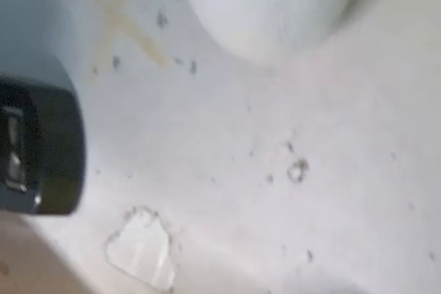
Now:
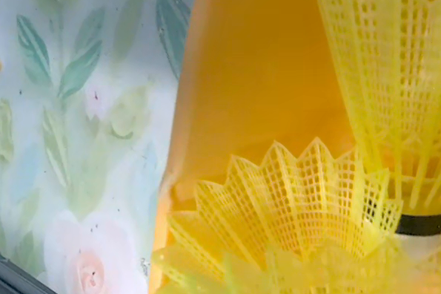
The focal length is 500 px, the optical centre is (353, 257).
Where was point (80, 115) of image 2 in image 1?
out of view
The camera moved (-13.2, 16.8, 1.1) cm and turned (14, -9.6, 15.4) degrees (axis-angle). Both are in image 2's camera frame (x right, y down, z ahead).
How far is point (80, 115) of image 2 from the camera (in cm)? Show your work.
Same point in image 1: out of view, so can't triangulate
Depth by eye ≈ 27.0 cm
